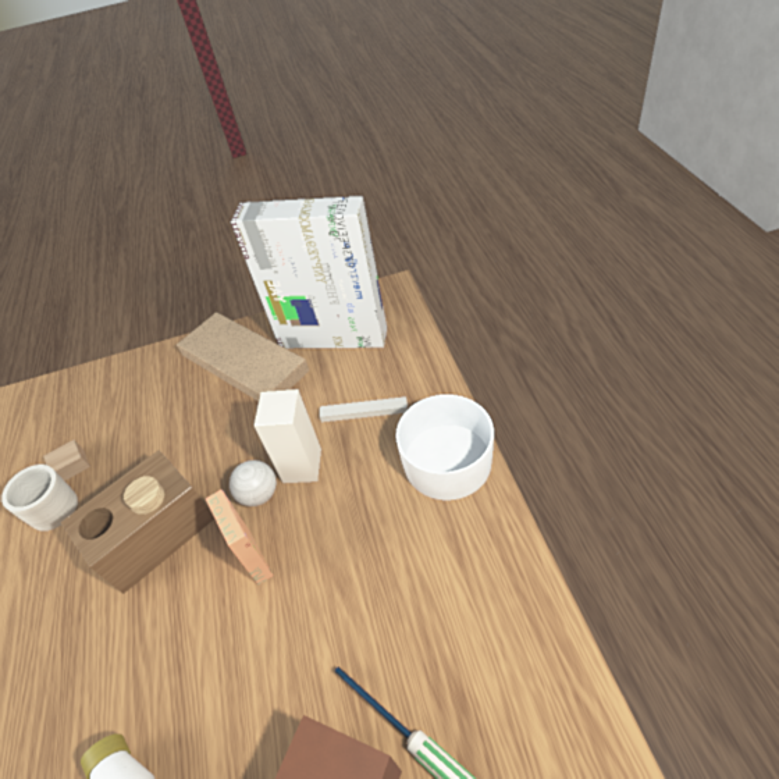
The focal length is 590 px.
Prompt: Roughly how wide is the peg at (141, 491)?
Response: ~3cm

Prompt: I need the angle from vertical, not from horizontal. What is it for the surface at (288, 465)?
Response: ~0°

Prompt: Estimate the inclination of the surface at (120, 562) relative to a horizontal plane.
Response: ~90°

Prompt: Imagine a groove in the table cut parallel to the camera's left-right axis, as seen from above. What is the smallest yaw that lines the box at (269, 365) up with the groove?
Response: ~38°

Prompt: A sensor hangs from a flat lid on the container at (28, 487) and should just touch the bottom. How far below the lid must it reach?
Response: ~4cm

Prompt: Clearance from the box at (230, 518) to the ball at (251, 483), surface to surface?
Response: ~2cm

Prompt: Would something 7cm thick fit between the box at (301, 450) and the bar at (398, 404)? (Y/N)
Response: N

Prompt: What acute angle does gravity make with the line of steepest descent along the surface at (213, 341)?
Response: ~90°

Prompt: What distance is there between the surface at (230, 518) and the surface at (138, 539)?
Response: ~10cm

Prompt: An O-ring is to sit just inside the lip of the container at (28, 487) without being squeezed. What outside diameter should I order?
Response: ~4cm

